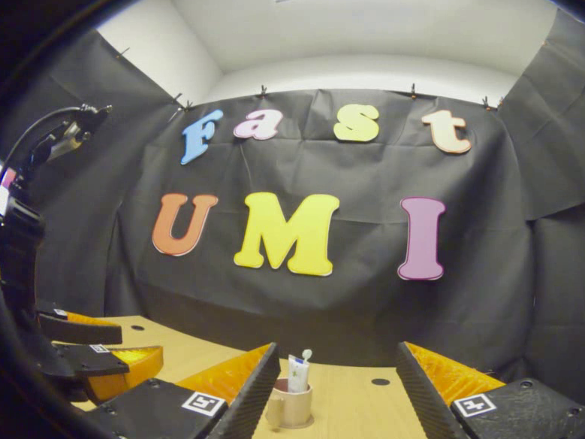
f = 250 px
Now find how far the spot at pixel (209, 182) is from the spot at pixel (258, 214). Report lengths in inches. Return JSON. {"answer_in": 13.1}
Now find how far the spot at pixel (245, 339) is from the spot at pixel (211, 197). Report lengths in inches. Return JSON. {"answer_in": 25.8}
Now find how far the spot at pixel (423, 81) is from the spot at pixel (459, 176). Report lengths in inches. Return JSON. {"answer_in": 49.4}
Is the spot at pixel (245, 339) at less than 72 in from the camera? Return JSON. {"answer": true}
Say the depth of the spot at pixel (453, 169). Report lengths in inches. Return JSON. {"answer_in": 28.3}
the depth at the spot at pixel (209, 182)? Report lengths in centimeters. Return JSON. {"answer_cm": 104.6}
